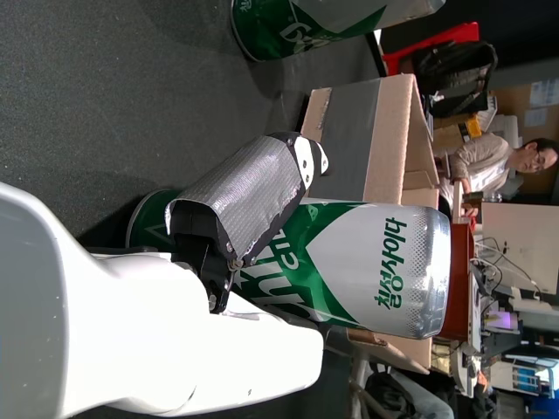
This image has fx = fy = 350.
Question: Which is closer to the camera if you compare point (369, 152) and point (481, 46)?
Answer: Point (369, 152), by the look of it.

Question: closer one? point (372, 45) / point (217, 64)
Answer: Going with point (217, 64).

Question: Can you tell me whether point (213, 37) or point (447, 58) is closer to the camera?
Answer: It's point (213, 37).

